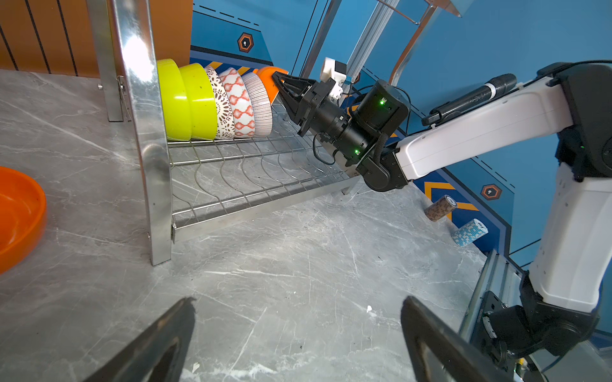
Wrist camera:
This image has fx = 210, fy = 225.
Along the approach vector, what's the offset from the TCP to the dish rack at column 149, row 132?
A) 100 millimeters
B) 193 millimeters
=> A
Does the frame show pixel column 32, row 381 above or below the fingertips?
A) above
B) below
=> B
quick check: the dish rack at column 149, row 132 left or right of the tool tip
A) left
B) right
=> A
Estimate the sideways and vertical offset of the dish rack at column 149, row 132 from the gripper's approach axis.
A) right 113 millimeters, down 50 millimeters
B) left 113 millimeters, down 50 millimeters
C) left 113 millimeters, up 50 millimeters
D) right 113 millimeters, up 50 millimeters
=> C
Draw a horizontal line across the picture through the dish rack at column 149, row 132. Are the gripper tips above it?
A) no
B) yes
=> A
